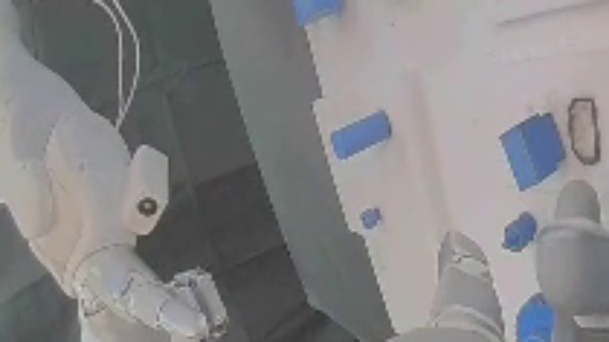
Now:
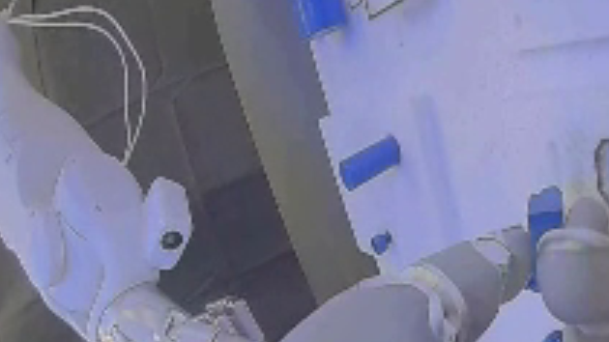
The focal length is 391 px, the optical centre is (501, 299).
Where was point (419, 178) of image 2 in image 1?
[407, 149]
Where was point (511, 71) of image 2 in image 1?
[493, 42]
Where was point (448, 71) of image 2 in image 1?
[435, 46]
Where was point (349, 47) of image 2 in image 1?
[343, 28]
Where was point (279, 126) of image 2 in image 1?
[273, 112]
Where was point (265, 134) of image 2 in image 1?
[258, 122]
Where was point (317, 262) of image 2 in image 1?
[307, 251]
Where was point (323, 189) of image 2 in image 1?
[315, 170]
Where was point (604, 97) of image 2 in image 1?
[575, 59]
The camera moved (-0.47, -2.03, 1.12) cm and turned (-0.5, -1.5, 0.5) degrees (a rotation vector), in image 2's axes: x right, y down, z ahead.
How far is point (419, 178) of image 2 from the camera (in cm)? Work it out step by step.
Match in image 1: (407, 149)
Lens distortion: too large to triangulate
Depth ≈ 23.3 cm
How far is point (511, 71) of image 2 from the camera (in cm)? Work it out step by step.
Match in image 1: (493, 42)
Lens distortion: too large to triangulate
Depth ≈ 16.2 cm
